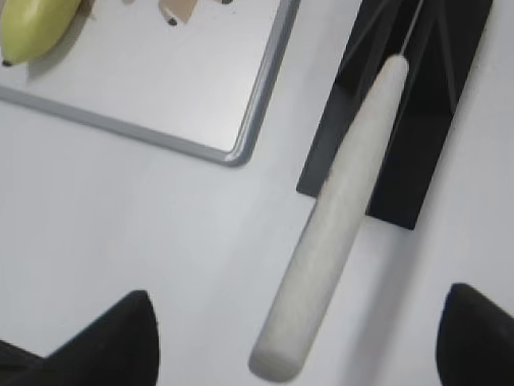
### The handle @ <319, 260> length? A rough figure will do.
13 cm

